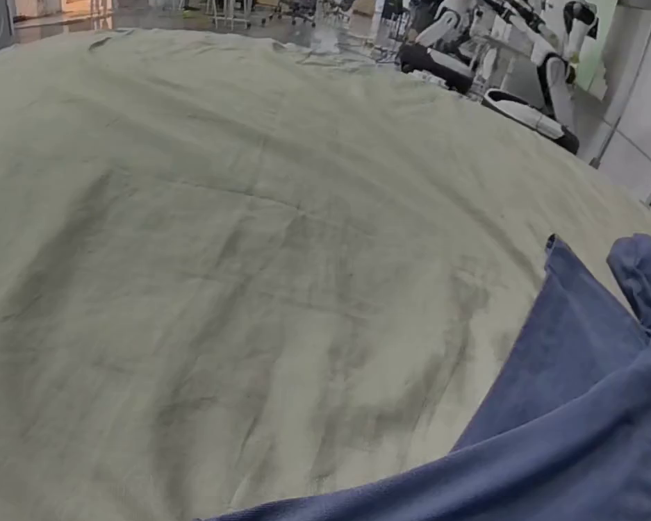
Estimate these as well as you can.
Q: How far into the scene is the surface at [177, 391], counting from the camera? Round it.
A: about 5 in
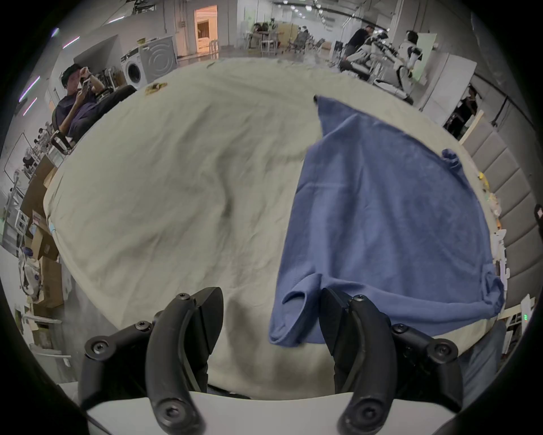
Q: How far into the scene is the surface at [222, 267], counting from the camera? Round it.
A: about 5 in
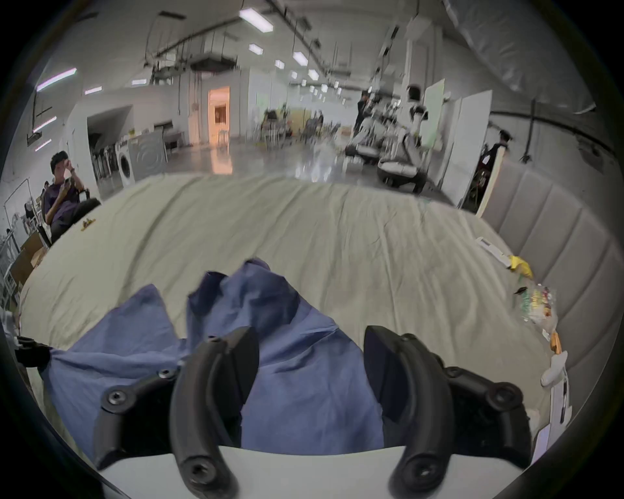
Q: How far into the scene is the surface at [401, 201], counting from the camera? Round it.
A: about 21 in
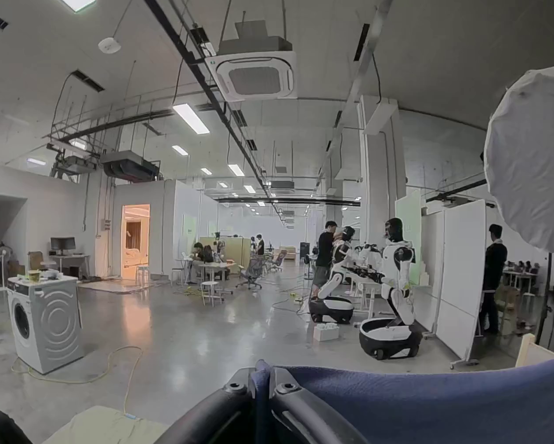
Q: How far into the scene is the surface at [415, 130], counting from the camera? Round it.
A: about 244 in
